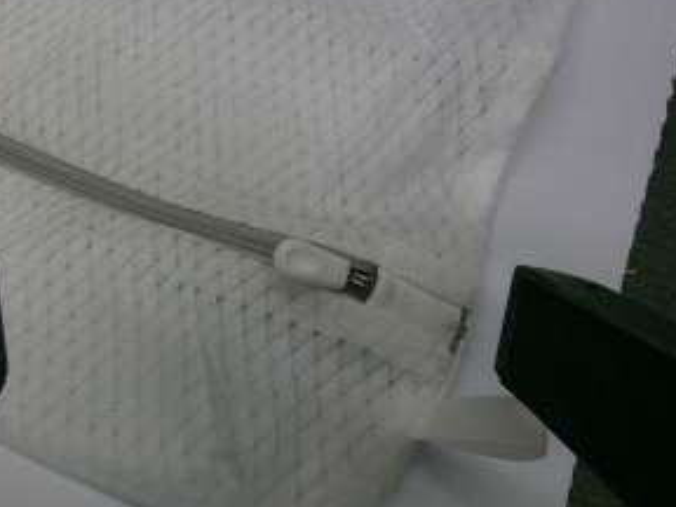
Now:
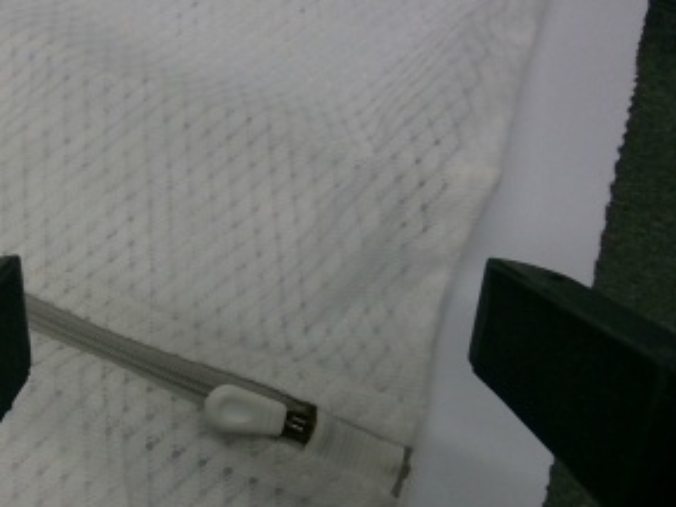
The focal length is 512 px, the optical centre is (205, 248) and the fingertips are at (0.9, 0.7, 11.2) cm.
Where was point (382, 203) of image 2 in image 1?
[440, 86]
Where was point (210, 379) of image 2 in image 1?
[274, 241]
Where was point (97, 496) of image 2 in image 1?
[171, 343]
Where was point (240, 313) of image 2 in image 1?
[302, 190]
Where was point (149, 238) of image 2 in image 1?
[214, 126]
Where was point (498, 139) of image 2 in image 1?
[558, 25]
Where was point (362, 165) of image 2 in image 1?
[420, 56]
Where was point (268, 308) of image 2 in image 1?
[329, 186]
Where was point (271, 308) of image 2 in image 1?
[331, 186]
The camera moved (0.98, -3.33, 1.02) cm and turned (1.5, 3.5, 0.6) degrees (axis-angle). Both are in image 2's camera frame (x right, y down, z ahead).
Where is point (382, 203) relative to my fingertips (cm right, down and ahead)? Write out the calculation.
Match in image 1: (440, 86)
Lens distortion: small
Corrected for the turn = (440, 86) rotated by (-1.5, -3.5, -0.6) degrees = (400, 102)
Disparity in y = 102 - 203 = -101 px
Pixels from centre = 102 - 248 = -146 px
Depth = (focal length × move down - pixels from centre × move ahead) / disparity = (512 × (-3.33) - (-146) × 1.02) / (-101) = (-1704.96 - (-148.92)) / (-101) = -1556.04 / (-101) = 15.4 cm
Right of the camera = (x - centre x) × depth / focal length = (382 - 205) × 15.4 / 512 = 5.3 cm
Down from the camera = (y - centre y) × depth / focal length = (203 - 248) × 15.4 / 512 = -1.4 cm
From the fingertips = (right, down, depth) - fingertips = (5.3, -1.4, 15.4) - (0.9, 0.7, 11.2) = (4.4, -2.1, 4.2) cm
Is that point where the fingertips would close? no
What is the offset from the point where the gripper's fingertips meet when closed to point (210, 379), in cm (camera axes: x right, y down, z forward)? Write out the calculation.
Match in image 1: (274, 241)
Lens distortion: small
Corrected for the turn = (274, 241) rotated by (-1.5, -3.5, -0.6) degrees = (242, 254)
Disparity in y = 254 - 379 = -125 px
Pixels from centre = 254 - 248 = 6 px
Depth = (focal length × move down - pixels from centre × move ahead) / disparity = (512 × (-3.33) - 6 × 1.02) / (-125) = (-1704.96 - 6.12) / (-125) = -1711.08 / (-125) = 13.7 cm
Right of the camera = (x - centre x) × depth / focal length = (210 - 205) × 13.7 / 512 = 0.1 cm
Down from the camera = (y - centre y) × depth / focal length = (379 - 248) × 13.7 / 512 = 3.5 cm
From the fingertips = (right, down, depth) - fingertips = (0.1, 3.5, 13.7) - (0.9, 0.7, 11.2) = (-0.8, 2.8, 2.5) cm
Is that point where the fingertips would close? no
